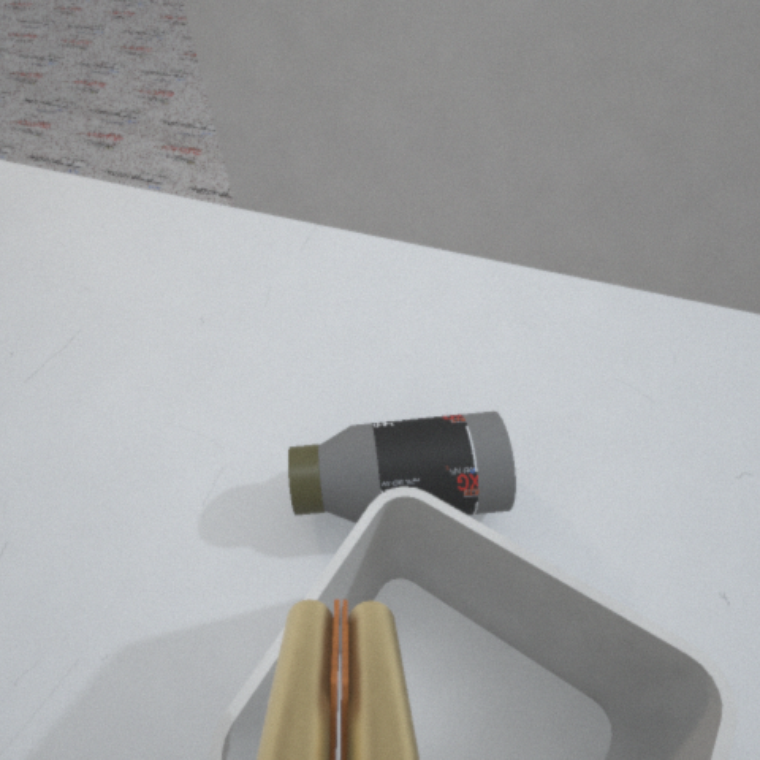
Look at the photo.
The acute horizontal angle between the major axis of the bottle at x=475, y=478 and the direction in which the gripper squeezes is 5°.
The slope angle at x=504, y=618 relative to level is 90°.
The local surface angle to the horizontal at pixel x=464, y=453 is 16°.
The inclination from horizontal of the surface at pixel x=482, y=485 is 52°.
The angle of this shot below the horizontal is 53°.
